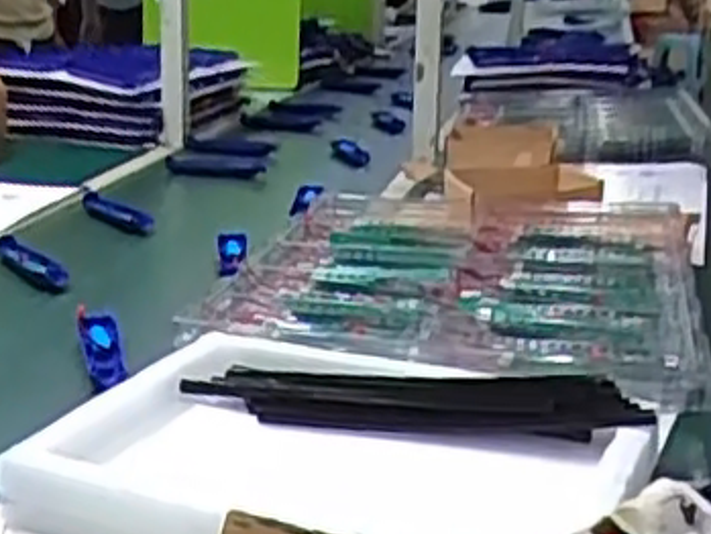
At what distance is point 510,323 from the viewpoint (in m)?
1.01

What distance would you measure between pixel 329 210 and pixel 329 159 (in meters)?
0.53

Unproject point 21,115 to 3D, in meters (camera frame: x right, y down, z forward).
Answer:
(-0.528, -0.241, 1.847)

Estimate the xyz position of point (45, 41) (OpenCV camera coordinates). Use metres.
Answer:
(-0.742, -0.543, 2.807)

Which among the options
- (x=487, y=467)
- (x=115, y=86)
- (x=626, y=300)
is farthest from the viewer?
(x=115, y=86)

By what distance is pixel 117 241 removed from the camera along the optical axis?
1.44 meters

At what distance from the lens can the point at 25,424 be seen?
0.91 meters

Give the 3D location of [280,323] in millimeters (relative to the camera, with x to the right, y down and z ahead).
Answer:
(-63, 47, 998)

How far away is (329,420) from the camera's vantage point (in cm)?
82.9

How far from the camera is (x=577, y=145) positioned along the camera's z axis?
5.531 ft

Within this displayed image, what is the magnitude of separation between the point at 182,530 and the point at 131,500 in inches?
1.35

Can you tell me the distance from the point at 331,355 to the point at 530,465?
0.17m

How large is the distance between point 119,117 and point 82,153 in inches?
3.30

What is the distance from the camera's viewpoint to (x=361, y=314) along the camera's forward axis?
3.340 ft

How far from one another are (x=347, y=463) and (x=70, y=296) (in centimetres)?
48.1

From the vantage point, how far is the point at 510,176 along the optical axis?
1.44 m

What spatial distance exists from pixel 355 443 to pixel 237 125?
130.3cm

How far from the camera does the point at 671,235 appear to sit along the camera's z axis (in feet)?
4.08

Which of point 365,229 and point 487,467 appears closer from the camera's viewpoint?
point 487,467

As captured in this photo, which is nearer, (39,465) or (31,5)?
(39,465)

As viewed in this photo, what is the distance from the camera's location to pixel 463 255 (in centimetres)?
121.1

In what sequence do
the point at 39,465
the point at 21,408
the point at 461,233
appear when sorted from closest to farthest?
the point at 39,465, the point at 21,408, the point at 461,233

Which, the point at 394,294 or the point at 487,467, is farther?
the point at 394,294
